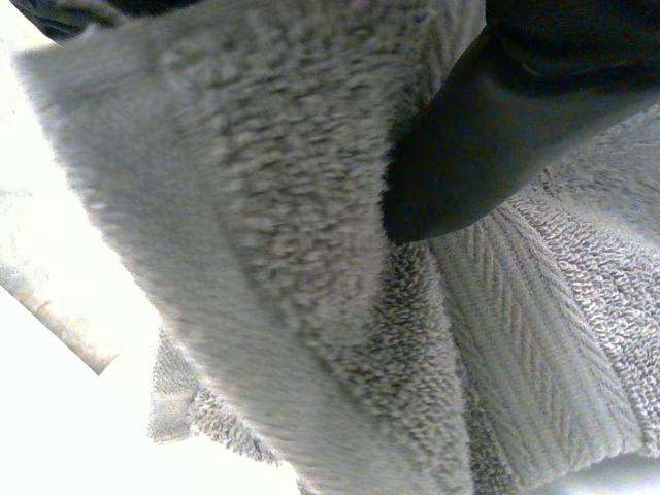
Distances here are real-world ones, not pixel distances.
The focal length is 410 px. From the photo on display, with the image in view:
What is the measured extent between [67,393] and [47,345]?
84 mm

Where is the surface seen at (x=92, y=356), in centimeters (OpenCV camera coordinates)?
(-39.7, 17.5, 66.7)

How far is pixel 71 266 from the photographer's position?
62.7cm

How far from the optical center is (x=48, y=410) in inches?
22.12

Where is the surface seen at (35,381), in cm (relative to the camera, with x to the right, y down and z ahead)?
(-42.5, 18.7, 57.7)

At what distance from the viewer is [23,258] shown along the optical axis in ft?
1.989

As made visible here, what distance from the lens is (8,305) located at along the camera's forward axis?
0.600 metres

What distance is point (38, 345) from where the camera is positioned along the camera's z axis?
0.609 m

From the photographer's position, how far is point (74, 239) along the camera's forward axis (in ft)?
2.031

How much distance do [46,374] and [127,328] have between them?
12.5cm

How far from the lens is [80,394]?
1.993 ft

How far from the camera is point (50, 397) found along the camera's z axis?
0.574 metres

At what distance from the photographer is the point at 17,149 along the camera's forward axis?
571mm

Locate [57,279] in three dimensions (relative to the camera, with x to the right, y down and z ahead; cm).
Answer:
(-42.7, 4.5, 62.6)

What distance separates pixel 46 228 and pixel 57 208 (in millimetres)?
34

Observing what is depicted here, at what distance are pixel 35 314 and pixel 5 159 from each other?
23.6 cm
